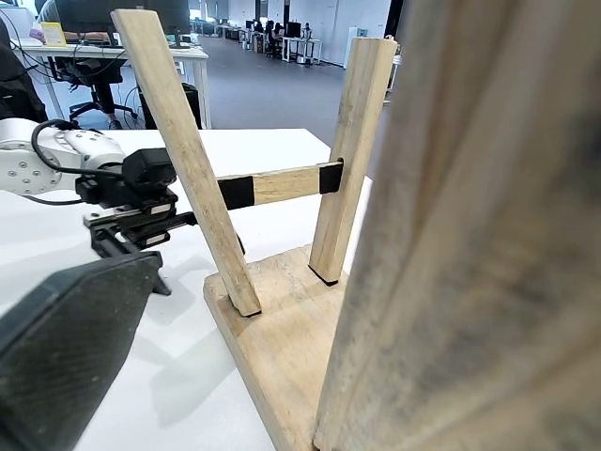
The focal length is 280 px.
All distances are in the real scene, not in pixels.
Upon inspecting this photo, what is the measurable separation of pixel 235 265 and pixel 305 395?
4.28 inches

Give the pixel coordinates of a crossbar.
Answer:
[283, 184]

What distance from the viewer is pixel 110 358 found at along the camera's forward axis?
7.2 cm

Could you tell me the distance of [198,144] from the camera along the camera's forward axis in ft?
0.596

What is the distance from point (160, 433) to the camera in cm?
19.5

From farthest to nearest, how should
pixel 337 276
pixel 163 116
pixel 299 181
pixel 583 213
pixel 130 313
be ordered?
pixel 337 276 > pixel 299 181 > pixel 163 116 > pixel 130 313 > pixel 583 213

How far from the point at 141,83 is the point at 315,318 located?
219 mm

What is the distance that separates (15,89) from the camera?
789mm

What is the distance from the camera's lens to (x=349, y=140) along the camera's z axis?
9.36 inches

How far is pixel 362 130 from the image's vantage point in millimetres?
228

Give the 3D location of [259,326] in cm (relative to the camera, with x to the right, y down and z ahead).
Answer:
(-3.5, 7.4, 25.0)

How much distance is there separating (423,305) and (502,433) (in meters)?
0.034

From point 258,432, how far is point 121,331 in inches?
6.63

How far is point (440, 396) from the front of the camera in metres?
0.084

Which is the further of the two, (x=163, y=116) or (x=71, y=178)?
(x=71, y=178)

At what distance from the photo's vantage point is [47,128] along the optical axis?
0.940 ft

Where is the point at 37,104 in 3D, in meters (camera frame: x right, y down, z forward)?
(-0.807, -0.422, 0.864)

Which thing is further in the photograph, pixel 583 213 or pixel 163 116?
pixel 163 116
